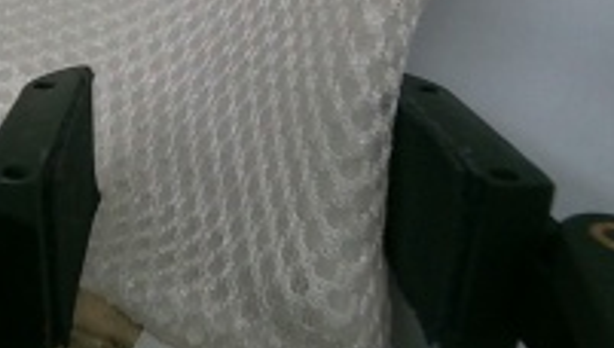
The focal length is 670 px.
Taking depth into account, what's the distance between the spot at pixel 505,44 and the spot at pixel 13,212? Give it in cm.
10.0 cm
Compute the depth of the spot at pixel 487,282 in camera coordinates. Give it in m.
0.080 m
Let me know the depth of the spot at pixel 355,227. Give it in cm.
9.2 cm
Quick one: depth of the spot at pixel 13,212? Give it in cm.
6.6 cm
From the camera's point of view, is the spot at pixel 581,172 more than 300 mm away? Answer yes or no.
no
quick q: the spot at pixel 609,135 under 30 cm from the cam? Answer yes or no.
yes
